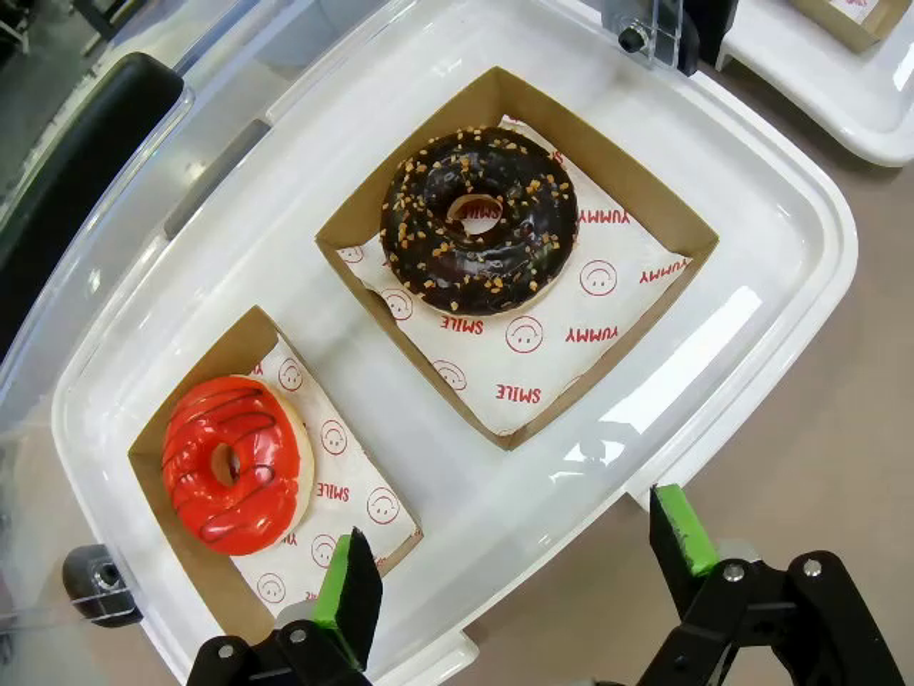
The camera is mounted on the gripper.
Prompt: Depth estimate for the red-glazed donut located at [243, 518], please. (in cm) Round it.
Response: 23 centimetres

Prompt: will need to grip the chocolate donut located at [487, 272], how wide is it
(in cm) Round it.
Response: 9 centimetres

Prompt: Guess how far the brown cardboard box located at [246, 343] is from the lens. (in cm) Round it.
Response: 26 centimetres

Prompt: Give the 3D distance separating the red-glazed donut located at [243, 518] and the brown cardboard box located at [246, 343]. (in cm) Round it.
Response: 9 centimetres

